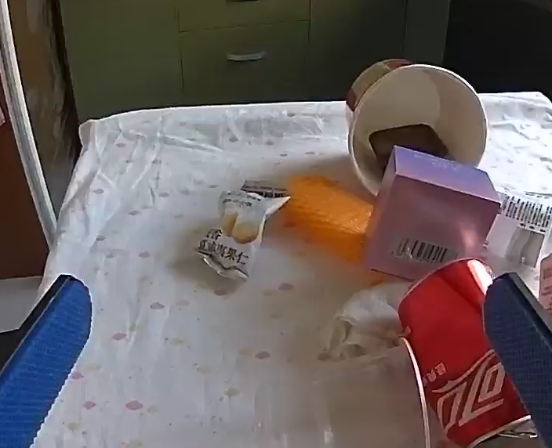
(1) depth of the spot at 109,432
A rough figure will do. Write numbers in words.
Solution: Twenty-six centimetres
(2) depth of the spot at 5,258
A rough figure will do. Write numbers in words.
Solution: One hundred twenty-two centimetres
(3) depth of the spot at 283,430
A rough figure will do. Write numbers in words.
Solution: Twenty-seven centimetres
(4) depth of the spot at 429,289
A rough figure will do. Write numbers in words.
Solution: Twenty-eight centimetres
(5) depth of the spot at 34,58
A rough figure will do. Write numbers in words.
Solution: One hundred twelve centimetres
